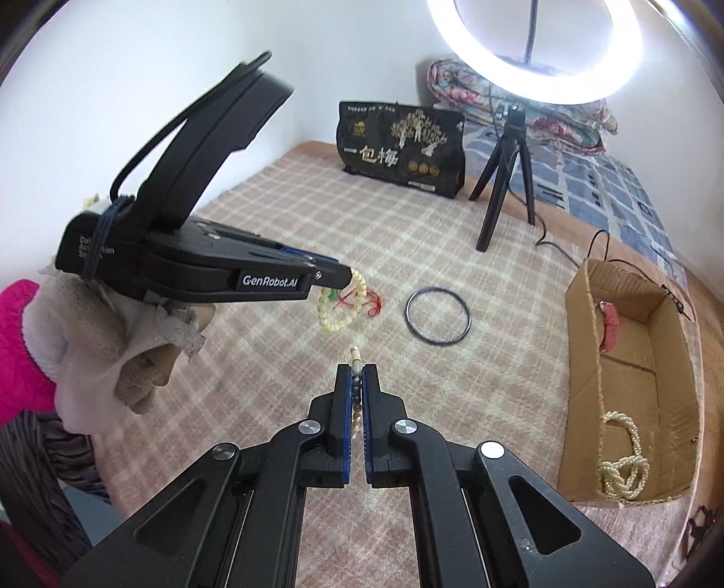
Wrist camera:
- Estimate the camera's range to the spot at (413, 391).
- Around 0.228 m
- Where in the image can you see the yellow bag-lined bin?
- I can't find the yellow bag-lined bin in this picture.
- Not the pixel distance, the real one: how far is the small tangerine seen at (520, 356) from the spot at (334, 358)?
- I can't find the small tangerine in this picture.
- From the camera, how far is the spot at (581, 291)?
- Around 0.225 m
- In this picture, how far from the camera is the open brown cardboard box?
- Around 0.194 m
